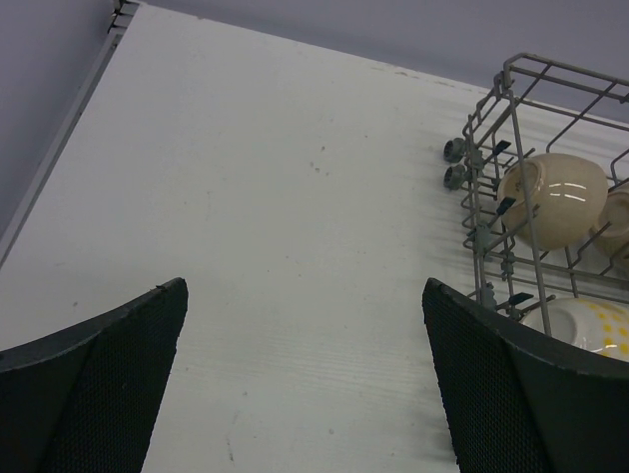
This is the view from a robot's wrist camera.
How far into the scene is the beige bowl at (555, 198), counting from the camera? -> ~15.8 in.
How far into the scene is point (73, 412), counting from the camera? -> ~3.3 in.
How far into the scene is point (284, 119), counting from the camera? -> ~21.3 in.
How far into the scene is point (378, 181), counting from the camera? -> ~20.6 in.
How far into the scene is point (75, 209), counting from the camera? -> ~17.1 in.
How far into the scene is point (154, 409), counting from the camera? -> ~4.8 in.
